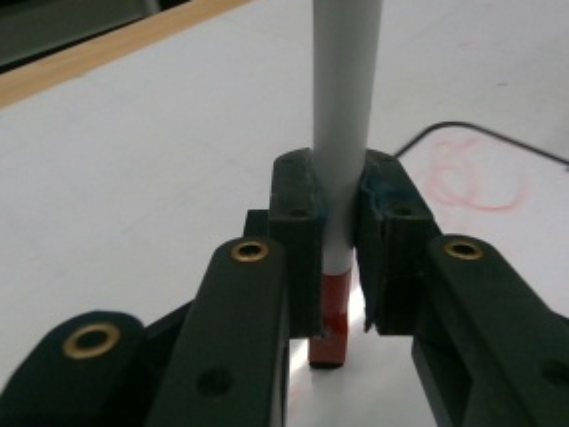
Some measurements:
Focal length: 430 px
Q1. What depth would a depth sensor at the camera report for the spot at x=418, y=76 (cm)?
A1. 26.2 cm

Q2. I want the one farther from the camera, the spot at x=174, y=252 or the spot at x=454, y=370.
A2. the spot at x=174, y=252

Q3. Is the spot at x=238, y=298 out past 10 cm from the camera? Answer yes or no.
A3. no

